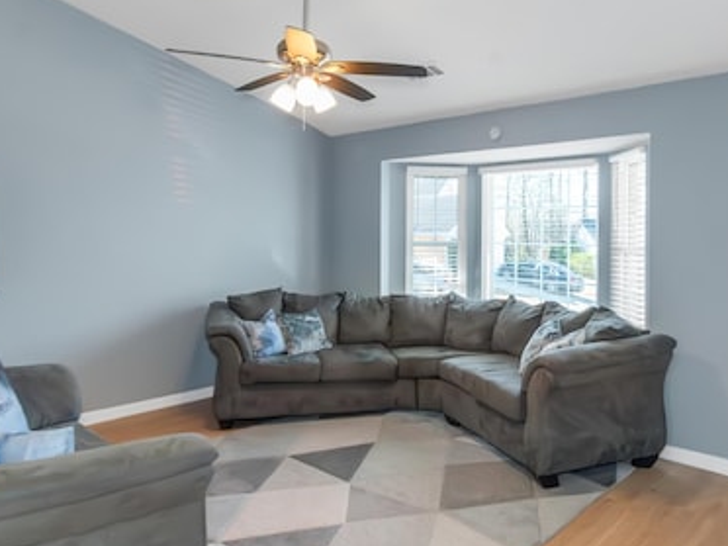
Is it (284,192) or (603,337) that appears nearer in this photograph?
(603,337)

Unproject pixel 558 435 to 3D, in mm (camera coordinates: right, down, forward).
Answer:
(1087, 898, 2990)

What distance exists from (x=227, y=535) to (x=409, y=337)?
2506 mm

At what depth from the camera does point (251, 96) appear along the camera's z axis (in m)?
5.20

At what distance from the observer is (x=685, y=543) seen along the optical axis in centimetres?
246

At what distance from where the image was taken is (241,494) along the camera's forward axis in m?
3.16

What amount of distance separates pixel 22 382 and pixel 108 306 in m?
1.54

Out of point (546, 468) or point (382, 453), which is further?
point (382, 453)

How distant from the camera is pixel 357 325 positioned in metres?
4.99

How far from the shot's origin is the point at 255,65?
179 inches

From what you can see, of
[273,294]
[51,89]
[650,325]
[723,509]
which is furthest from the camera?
[273,294]

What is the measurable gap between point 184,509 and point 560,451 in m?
2.00

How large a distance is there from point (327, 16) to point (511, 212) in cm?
254

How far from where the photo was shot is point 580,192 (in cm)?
459

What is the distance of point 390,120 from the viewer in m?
5.18

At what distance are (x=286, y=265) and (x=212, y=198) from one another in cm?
101

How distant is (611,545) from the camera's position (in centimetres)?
248

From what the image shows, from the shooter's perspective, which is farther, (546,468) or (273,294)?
(273,294)

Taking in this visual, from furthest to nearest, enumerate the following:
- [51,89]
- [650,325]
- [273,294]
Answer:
[273,294], [51,89], [650,325]

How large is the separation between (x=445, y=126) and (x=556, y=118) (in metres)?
1.15

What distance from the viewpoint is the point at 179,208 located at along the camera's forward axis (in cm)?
480

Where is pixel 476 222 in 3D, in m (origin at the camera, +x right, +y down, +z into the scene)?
(1.13, -0.51, 5.38)

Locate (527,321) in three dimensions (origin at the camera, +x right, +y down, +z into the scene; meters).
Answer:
(1.32, 0.39, 4.31)
